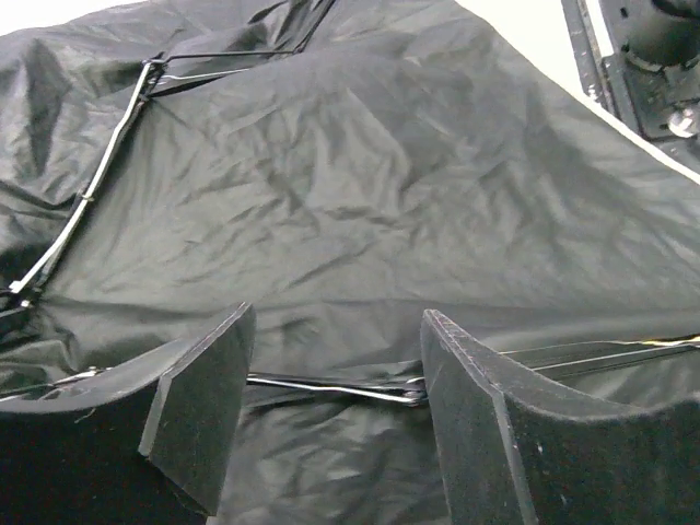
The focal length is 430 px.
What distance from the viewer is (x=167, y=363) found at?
9.2 cm

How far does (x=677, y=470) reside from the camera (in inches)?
1.49

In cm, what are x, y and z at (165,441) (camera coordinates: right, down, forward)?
(-3.6, 3.3, 8.1)

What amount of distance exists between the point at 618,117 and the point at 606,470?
1.468 ft

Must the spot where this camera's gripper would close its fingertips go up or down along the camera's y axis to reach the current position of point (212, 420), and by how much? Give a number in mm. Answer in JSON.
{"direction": "down", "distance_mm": 20}

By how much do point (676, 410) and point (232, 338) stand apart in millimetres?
108

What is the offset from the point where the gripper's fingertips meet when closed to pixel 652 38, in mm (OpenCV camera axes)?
(277, -225, 233)

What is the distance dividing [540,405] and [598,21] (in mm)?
517

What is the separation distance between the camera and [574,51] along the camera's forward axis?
1.442 ft

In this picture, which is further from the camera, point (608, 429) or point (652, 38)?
point (652, 38)

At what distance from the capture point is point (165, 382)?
0.269 ft

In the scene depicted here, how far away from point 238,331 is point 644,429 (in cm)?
11.1

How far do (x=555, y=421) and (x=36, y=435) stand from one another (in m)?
0.062

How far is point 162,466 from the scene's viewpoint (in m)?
0.080

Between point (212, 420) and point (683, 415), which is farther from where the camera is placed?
point (212, 420)

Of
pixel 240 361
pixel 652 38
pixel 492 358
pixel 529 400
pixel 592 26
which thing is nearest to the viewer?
pixel 529 400

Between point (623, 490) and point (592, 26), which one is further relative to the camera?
point (592, 26)

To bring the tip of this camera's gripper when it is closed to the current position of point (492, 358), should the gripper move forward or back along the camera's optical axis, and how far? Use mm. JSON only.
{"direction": "back", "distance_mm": 50}

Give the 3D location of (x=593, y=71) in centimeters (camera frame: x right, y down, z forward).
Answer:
(24.2, -19.7, 42.6)

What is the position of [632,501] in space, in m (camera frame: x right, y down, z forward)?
(0.029, 0.024, 0.044)

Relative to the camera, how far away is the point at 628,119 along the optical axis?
1.291 ft

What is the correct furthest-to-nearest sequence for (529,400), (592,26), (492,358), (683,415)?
(592,26), (492,358), (529,400), (683,415)

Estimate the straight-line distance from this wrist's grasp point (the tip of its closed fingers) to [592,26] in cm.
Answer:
47.4

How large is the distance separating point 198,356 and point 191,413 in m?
0.013

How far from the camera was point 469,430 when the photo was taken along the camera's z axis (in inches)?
3.52

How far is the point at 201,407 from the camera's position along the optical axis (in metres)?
0.100

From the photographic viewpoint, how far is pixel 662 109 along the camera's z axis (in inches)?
15.23
